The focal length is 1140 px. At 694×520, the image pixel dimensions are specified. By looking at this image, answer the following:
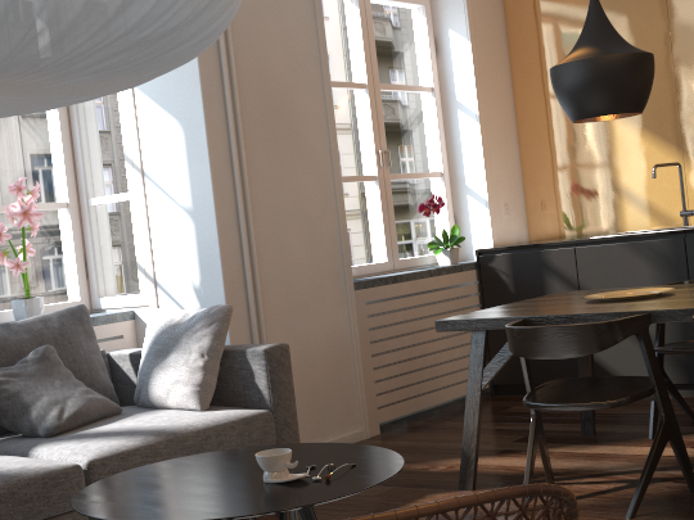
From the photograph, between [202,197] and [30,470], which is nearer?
[30,470]

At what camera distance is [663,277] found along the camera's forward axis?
613cm

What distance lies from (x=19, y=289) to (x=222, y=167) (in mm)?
49054

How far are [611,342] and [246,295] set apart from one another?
1942mm

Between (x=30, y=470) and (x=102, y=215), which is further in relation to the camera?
(x=102, y=215)

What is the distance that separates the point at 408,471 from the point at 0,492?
201 centimetres

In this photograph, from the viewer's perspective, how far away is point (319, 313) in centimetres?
567

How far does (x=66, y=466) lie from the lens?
146 inches

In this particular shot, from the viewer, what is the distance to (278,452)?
2.85 meters

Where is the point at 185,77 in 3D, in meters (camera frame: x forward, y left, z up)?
(5.19, 0.74, 0.84)

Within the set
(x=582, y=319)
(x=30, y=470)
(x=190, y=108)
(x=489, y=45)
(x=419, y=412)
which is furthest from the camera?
(x=489, y=45)

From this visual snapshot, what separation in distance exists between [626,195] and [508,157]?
0.78 meters

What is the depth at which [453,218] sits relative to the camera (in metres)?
7.13

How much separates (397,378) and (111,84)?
12.5 ft

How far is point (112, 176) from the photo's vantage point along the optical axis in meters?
57.7

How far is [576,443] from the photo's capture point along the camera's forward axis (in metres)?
5.21

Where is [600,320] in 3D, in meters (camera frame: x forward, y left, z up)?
(4.13, -0.91, -0.22)

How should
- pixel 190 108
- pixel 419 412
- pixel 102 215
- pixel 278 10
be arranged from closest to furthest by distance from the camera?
1. pixel 190 108
2. pixel 278 10
3. pixel 419 412
4. pixel 102 215

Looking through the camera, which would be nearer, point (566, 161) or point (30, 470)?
point (30, 470)

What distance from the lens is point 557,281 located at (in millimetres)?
6516

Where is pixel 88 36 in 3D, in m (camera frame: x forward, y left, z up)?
(2.15, 0.50, 0.43)

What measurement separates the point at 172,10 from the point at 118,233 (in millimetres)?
56513

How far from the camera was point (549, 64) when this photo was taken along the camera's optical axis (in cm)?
720
